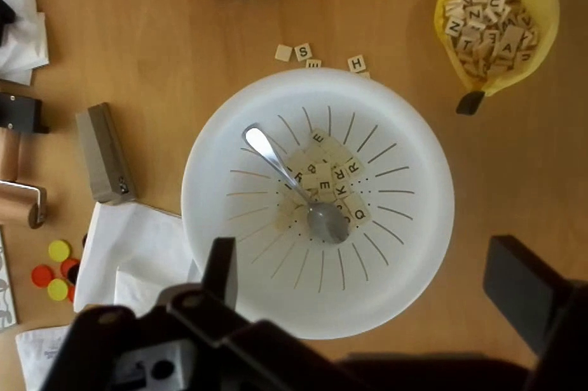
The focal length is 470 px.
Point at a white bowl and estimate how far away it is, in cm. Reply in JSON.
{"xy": [412, 244], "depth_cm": 49.6}
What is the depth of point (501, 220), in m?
0.56
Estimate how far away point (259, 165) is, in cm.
57.2
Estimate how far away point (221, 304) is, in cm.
11.3
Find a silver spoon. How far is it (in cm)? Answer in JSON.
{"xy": [327, 221], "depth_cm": 57.0}
